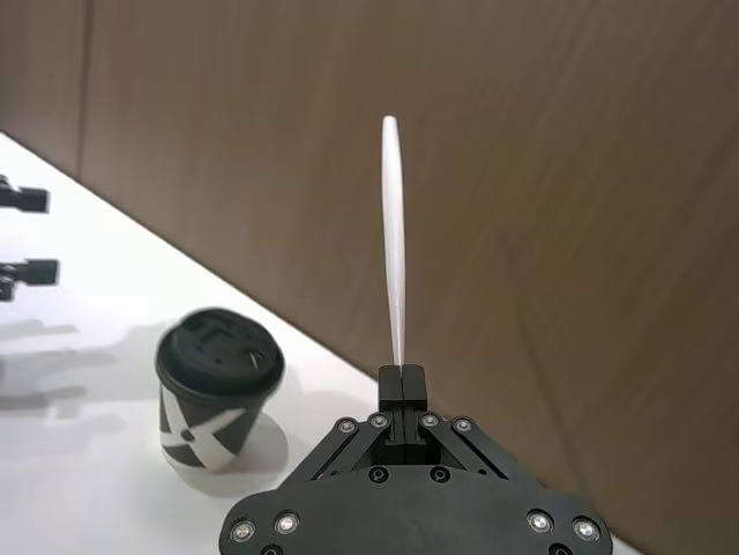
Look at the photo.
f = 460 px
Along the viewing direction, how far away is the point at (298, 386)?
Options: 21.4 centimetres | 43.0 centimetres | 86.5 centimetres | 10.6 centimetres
43.0 centimetres
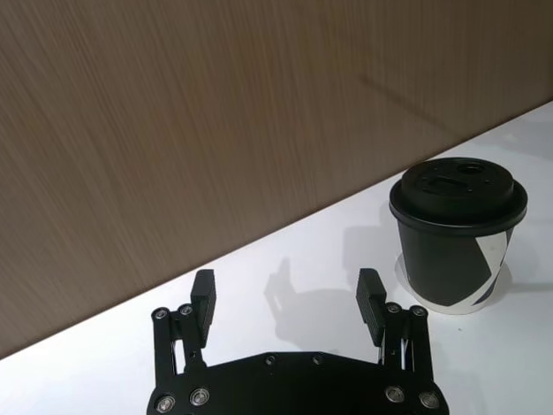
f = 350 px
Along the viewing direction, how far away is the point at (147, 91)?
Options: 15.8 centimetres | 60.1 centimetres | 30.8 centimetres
30.8 centimetres
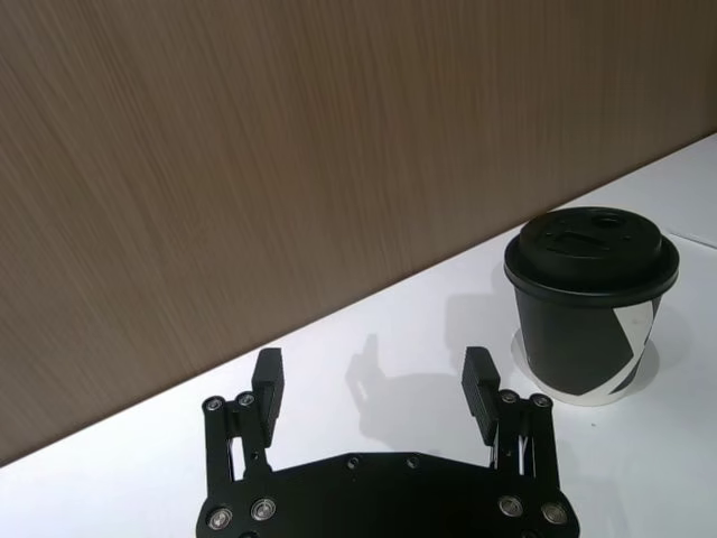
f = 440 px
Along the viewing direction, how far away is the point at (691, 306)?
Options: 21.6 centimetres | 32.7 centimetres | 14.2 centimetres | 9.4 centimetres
32.7 centimetres
